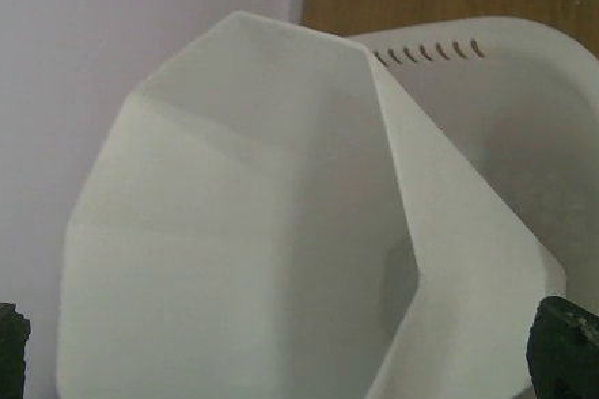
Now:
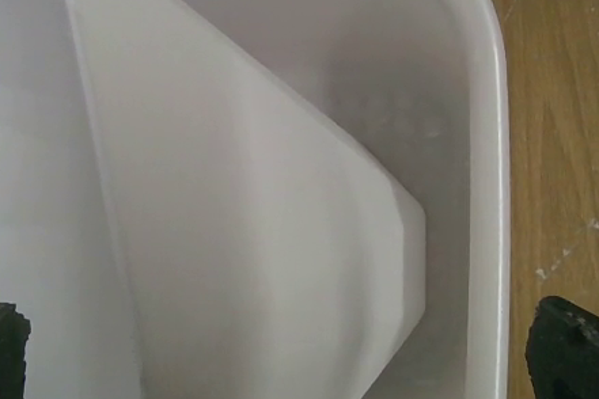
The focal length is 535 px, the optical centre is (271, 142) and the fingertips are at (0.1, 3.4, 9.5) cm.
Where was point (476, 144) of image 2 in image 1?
out of view
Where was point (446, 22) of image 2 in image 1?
[588, 117]
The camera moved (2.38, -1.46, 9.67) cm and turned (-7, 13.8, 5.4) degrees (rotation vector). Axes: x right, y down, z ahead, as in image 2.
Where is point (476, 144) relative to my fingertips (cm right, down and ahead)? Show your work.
Same point in image 1: out of view, so can't triangulate
Depth ≈ 19.7 cm
Right of the camera = (x - centre x) × depth / focal length = (476 - 271) × 19.7 / 535 = 7.5 cm
Down from the camera = (y - centre y) × depth / focal length = (144 - 142) × 19.7 / 535 = 0.1 cm
From the fingertips = (right, down, depth) - fingertips = (7.5, 0.1, 19.7) - (0.1, 3.4, 9.5) = (7.4, -3.3, 10.2) cm
Between the fingers? no
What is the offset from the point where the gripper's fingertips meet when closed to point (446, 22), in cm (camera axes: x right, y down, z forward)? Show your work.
Same point in image 1: (588, 117)
Lens distortion: small, but the shift is too small to rely on once the turn is undone
Depth ≈ 22.2 cm
Right of the camera = (x - centre x) × depth / focal length = (446 - 271) × 22.2 / 535 = 7.3 cm
Down from the camera = (y - centre y) × depth / focal length = (22 - 142) × 22.2 / 535 = -5.0 cm
From the fingertips = (right, down, depth) - fingertips = (7.3, -5.0, 22.2) - (0.1, 3.4, 9.5) = (7.2, -8.4, 12.7) cm
Between the fingers? no
